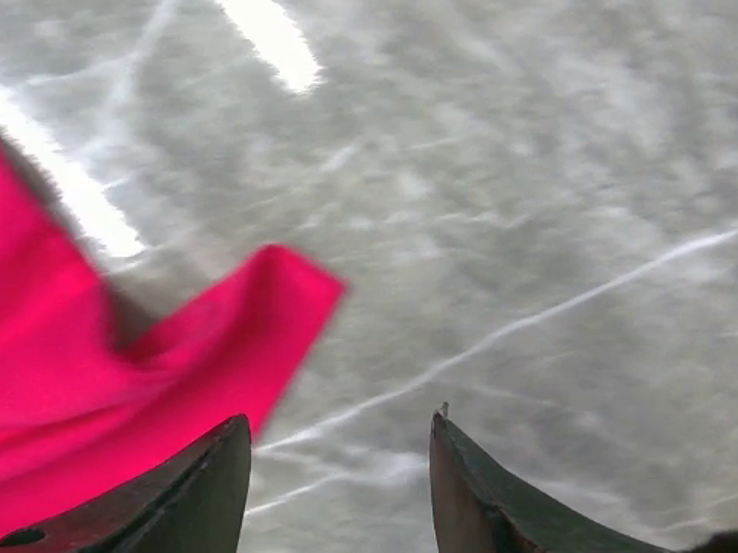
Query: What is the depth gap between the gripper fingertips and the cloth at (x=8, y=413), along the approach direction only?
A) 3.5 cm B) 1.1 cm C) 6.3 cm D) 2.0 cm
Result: A)
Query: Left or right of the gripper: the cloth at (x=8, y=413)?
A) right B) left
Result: B)
